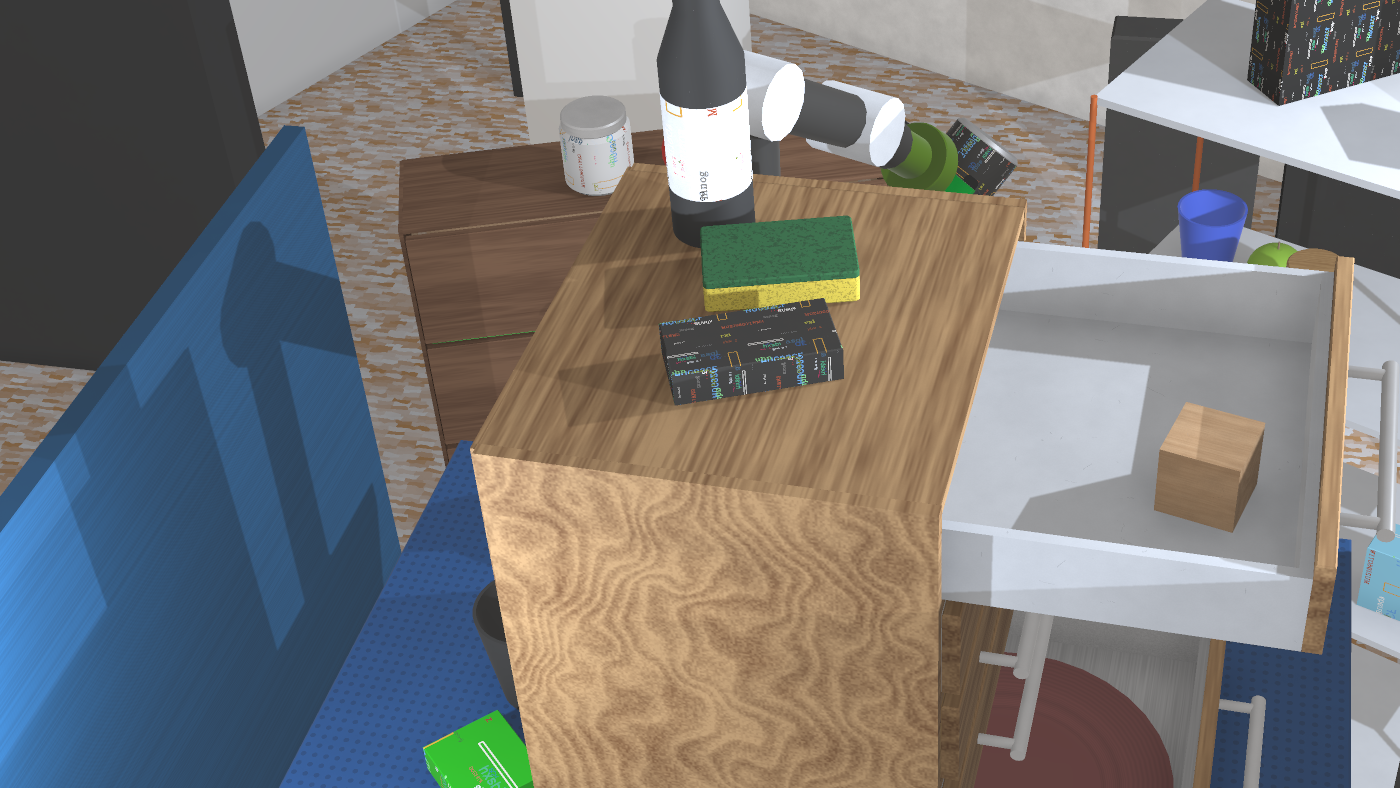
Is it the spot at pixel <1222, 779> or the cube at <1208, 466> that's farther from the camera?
The spot at pixel <1222, 779> lies farther out.
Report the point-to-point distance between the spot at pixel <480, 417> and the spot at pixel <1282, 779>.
About 4.2 ft apart.
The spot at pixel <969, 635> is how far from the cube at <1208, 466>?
Roughly 0.6 ft.
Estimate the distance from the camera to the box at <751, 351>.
I'd estimate 4.2 ft.
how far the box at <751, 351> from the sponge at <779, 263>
The distance is about 0.3 ft.
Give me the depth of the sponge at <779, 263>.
I'd estimate 4.5 ft.
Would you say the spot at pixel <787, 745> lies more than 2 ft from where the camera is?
yep
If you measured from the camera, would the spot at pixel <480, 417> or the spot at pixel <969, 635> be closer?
The spot at pixel <969, 635> is in front.
